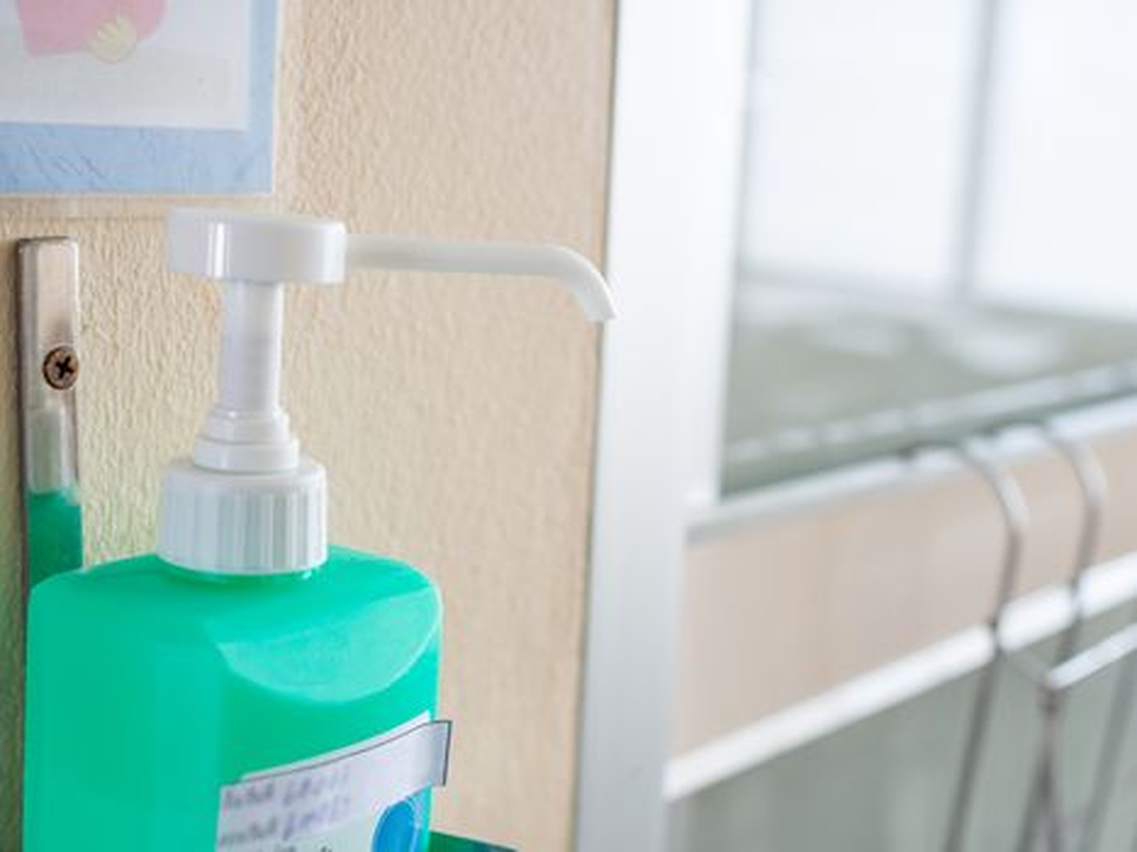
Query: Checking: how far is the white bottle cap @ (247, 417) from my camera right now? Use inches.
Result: 21in
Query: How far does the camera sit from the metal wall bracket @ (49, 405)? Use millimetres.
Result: 547mm
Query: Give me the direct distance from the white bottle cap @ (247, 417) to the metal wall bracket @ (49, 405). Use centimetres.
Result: 5cm
